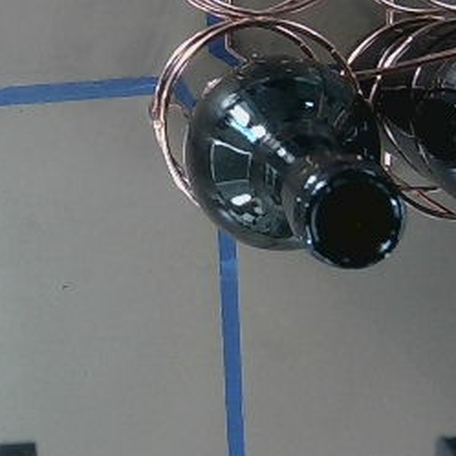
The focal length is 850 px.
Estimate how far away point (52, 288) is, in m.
0.475
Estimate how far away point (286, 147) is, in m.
0.274
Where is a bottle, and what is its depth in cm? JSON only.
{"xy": [306, 174], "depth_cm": 22.7}
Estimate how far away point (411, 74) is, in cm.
34.2
